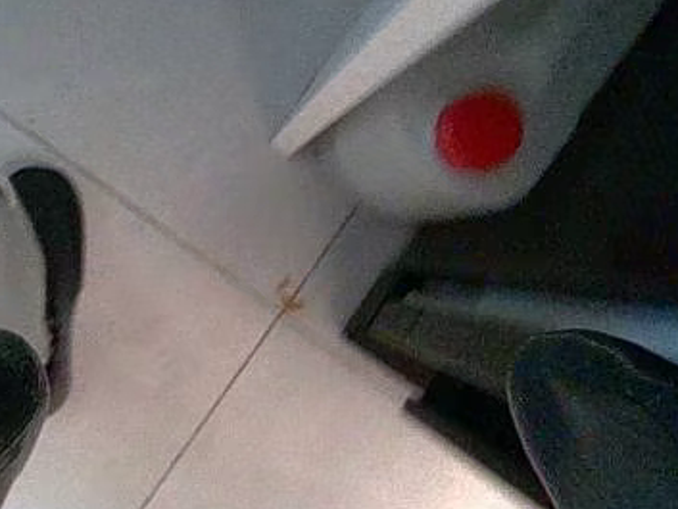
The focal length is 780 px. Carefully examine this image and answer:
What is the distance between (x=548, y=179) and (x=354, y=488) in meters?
0.331

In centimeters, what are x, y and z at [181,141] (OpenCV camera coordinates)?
(-12.8, -9.1, 61.1)

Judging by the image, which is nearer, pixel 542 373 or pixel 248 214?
pixel 542 373

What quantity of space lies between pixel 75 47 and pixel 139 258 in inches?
6.84

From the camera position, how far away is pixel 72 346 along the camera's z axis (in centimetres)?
60.2

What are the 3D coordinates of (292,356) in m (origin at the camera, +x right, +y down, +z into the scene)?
(-0.040, 0.085, 0.646)

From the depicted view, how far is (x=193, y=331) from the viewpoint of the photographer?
0.624 metres

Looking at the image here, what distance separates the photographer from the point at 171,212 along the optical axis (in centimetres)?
61.3

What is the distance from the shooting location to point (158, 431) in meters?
0.621

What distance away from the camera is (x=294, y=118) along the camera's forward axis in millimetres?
528

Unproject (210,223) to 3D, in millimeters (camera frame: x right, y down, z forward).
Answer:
(-106, -25, 621)

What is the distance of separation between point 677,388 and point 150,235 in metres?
0.562

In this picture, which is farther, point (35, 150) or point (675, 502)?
point (35, 150)

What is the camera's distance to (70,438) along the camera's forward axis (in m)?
0.606

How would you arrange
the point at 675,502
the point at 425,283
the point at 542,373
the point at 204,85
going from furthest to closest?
the point at 204,85, the point at 425,283, the point at 542,373, the point at 675,502

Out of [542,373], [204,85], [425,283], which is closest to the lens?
[542,373]

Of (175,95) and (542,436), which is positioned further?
(175,95)

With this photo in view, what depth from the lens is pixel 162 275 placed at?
615 millimetres

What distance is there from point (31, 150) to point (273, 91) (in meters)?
0.199

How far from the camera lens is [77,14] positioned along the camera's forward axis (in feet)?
1.920

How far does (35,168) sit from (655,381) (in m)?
0.574

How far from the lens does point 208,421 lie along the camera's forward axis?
2.078ft
